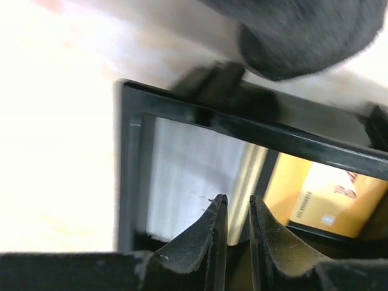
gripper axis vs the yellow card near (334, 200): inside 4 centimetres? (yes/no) no
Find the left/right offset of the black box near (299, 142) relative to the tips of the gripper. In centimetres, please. Probably 2.3 centimetres to the right.
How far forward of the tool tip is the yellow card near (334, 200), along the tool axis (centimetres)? The yellow card near (334, 200): 3.7 centimetres.
